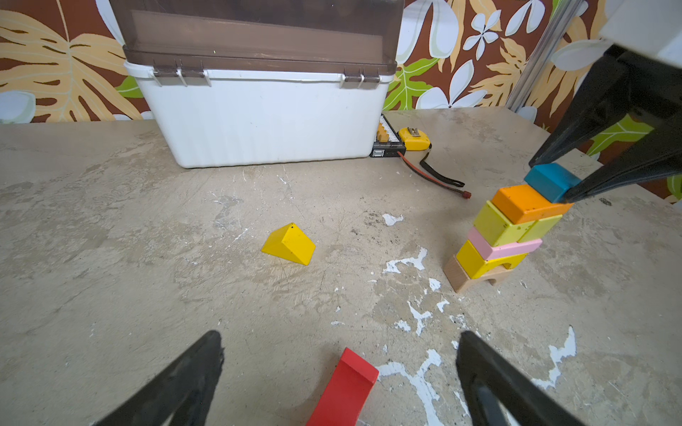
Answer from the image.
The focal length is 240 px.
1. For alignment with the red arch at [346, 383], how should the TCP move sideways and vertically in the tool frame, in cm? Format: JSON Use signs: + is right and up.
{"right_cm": 0.7, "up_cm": -10.6}
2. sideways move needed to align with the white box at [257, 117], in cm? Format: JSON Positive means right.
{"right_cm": -10.7}
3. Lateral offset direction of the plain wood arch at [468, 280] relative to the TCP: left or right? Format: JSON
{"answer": "right"}
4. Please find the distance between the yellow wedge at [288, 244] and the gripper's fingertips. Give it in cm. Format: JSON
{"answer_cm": 17.4}
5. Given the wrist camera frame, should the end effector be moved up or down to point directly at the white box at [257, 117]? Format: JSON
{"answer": "up"}
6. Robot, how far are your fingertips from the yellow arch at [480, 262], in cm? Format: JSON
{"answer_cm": 19.4}
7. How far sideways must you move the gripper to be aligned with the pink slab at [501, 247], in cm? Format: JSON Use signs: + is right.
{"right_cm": 15.1}
